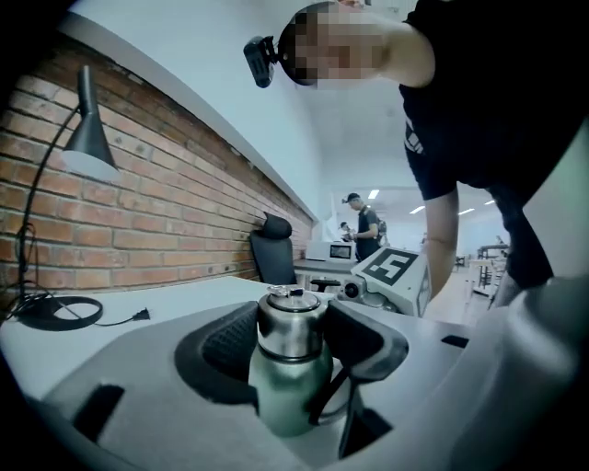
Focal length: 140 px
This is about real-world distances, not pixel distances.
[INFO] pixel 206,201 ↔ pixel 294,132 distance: 118.4 cm
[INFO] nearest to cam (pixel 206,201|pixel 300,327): pixel 300,327
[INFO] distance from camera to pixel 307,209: 183.6 cm
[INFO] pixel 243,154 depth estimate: 70.3 cm
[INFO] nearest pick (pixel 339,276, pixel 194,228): pixel 194,228
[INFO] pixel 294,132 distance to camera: 123.3 cm
